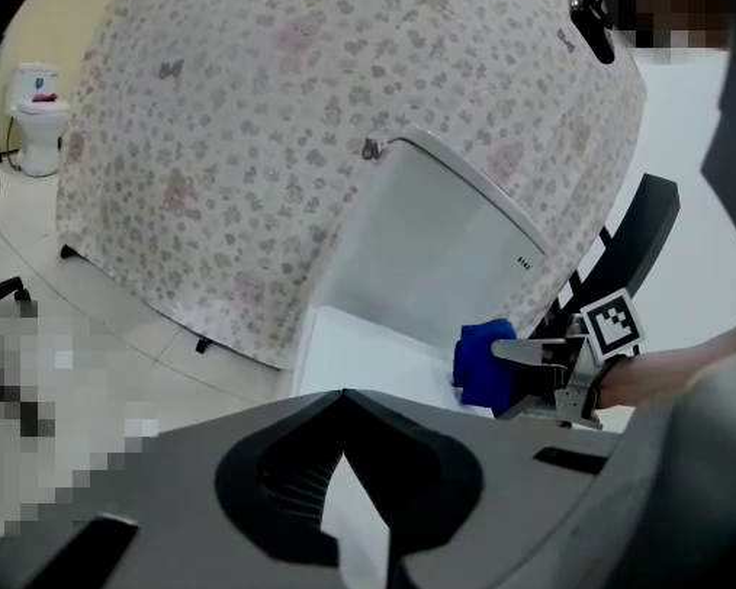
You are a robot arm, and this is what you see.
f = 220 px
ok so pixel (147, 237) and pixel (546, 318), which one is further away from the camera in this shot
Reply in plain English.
The farther one is pixel (546, 318).
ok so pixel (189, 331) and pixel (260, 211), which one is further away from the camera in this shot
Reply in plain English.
The farther one is pixel (189, 331).
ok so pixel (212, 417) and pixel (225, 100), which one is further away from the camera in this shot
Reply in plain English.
The farther one is pixel (212, 417).
